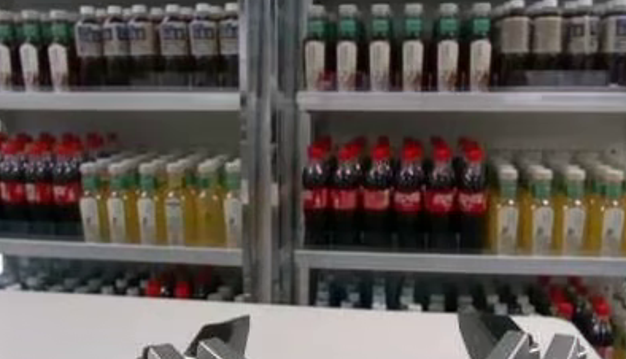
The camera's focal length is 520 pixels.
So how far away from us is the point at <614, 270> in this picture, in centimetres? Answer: Looks like 106.7 cm.
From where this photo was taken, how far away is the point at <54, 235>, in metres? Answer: Its depth is about 1.324 m.
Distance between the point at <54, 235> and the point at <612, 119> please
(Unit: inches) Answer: Around 59.0 in.
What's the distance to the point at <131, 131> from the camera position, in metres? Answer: Around 1.573 m.
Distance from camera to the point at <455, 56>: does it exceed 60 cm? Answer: Yes
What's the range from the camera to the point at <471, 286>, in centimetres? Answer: It's about 135.3 cm away.
